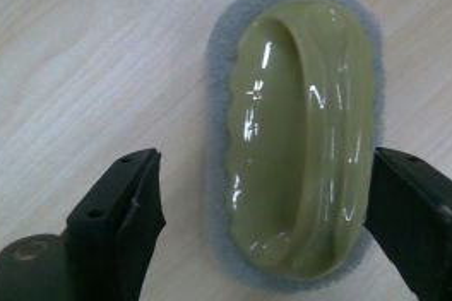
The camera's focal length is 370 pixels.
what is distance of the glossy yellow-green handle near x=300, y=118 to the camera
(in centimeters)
Looks like 13.9 cm.

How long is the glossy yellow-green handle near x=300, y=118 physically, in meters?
0.107 m.

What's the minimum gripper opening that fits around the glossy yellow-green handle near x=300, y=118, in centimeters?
5.3 cm wide.

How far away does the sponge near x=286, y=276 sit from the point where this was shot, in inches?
I'd estimate 6.0 in.

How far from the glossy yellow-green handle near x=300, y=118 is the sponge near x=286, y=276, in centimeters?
Looks like 6.4 cm.

